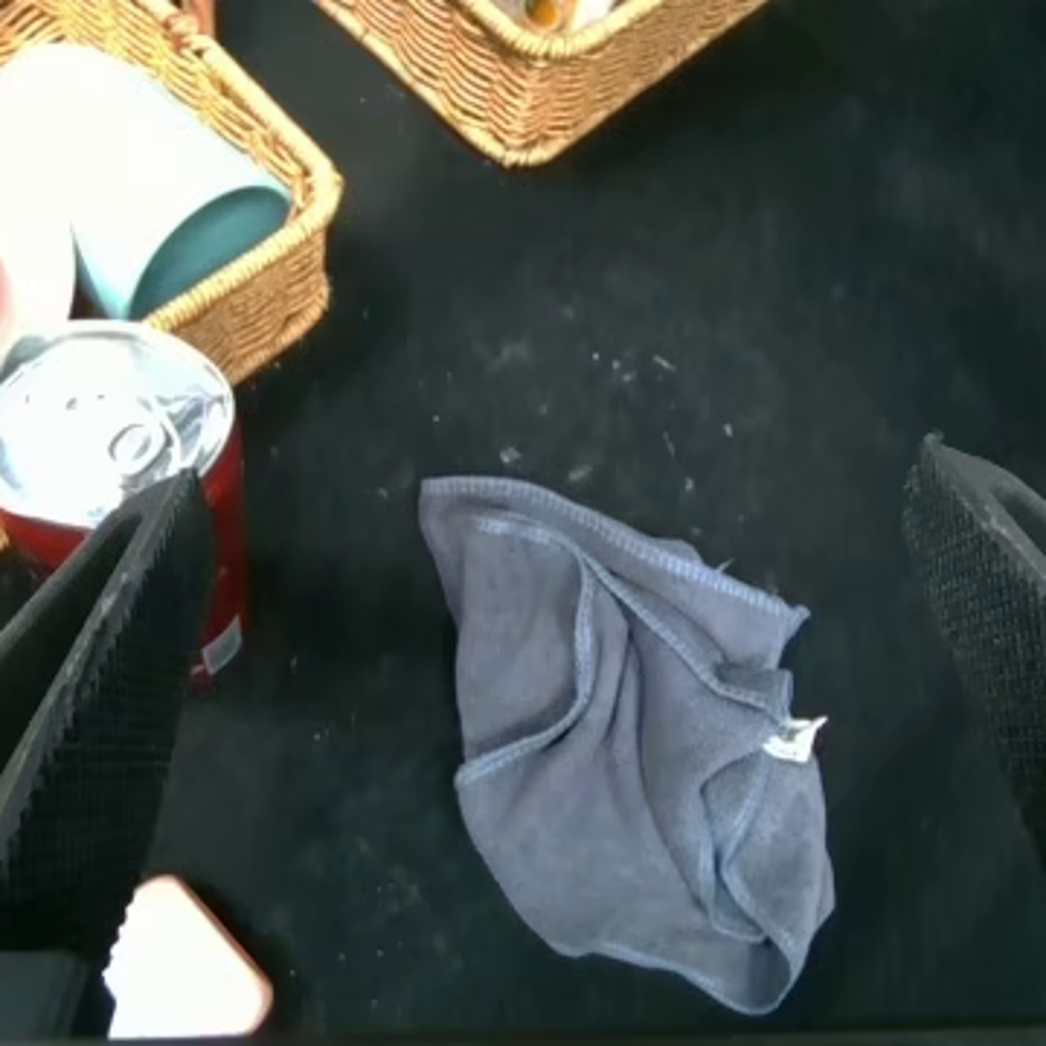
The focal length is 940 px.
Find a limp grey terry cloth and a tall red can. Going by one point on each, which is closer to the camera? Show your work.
Limp grey terry cloth: at (637, 783), depth: about 31.0 cm
Tall red can: at (97, 416), depth: about 20.4 cm
Compare the depths: 20.4 < 31.0
Closer to the camera: tall red can
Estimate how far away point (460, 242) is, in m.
0.420
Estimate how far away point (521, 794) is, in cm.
30.4
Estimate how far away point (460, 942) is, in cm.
31.2
